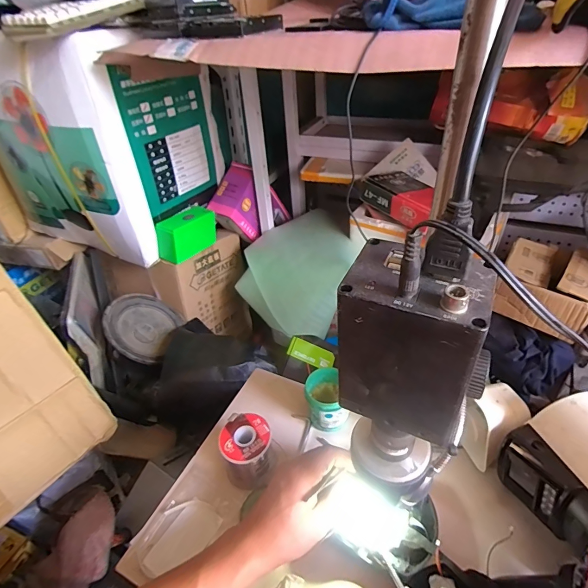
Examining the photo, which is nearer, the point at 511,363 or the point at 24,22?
the point at 24,22

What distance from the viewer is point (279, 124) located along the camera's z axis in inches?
46.48

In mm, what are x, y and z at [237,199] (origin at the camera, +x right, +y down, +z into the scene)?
(-155, -258, 999)

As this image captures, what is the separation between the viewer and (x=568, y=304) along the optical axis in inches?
30.18

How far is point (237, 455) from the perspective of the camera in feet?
1.44

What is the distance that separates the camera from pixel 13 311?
0.67 m

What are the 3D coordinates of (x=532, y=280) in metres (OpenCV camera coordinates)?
(0.549, -0.032, 0.836)

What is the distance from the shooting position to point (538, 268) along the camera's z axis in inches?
33.96

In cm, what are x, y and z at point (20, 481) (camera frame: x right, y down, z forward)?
(-43.5, 29.6, 61.0)

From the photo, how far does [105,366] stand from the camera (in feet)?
3.10

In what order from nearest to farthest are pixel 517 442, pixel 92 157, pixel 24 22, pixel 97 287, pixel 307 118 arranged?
1. pixel 517 442
2. pixel 24 22
3. pixel 92 157
4. pixel 97 287
5. pixel 307 118

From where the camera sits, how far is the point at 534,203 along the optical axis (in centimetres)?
84.7

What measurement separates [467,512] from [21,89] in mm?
994

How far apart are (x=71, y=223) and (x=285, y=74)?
0.69m

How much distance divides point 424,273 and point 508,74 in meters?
0.87

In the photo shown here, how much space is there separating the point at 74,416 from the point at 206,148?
67.3 cm

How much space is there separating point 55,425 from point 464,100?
770mm

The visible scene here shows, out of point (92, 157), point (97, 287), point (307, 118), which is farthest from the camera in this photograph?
point (307, 118)

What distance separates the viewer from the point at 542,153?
2.688 ft

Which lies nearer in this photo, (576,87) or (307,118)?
(576,87)

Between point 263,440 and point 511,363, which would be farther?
point 511,363

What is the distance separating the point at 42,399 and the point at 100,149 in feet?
1.57

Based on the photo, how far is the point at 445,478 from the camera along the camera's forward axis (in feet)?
1.50
